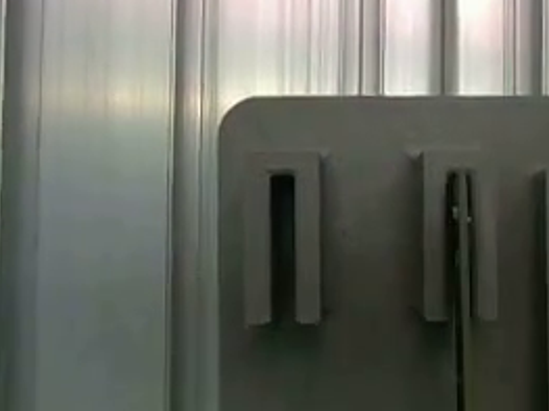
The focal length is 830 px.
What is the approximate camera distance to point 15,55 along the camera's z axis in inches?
8.24

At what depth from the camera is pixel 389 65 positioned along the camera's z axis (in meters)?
0.198

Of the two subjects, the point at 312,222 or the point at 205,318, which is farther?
the point at 205,318

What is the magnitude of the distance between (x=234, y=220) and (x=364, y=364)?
0.044m

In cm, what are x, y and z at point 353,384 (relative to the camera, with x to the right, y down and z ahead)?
(1.8, 4.1, 18.9)

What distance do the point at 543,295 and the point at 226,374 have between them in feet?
0.245

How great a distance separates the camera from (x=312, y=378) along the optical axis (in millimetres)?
191

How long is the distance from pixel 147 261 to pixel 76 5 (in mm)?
63

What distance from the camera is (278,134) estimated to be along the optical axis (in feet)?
0.635

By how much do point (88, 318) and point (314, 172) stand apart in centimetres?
6.9

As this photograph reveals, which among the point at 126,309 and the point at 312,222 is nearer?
the point at 312,222

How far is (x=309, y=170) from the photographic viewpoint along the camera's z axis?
0.560 feet

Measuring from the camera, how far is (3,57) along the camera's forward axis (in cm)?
20.7

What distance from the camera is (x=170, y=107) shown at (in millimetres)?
202

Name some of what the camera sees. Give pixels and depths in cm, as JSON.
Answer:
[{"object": "ribbed aluminium table", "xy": [103, 101], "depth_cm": 20.4}]

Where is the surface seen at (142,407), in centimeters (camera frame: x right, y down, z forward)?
(-3.0, 4.7, 20.1)

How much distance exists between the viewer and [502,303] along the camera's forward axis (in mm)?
186
